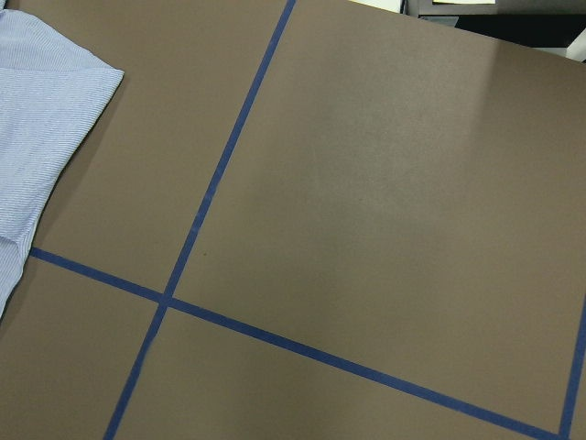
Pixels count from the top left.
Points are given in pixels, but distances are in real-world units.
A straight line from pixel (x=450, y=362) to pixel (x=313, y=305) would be 6in long.
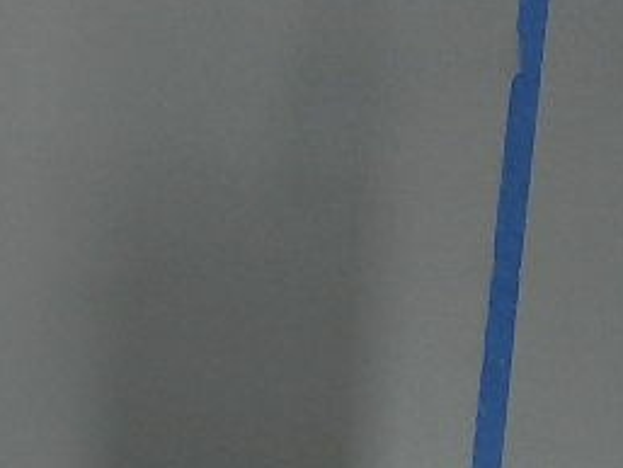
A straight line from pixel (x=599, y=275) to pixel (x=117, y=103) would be 7in long.
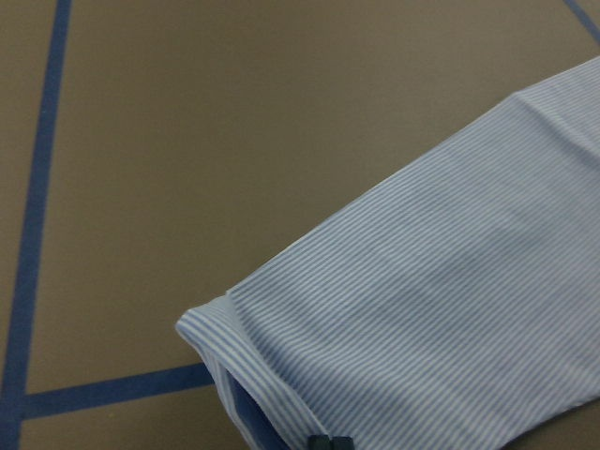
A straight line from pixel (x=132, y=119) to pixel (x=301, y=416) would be 7in long.
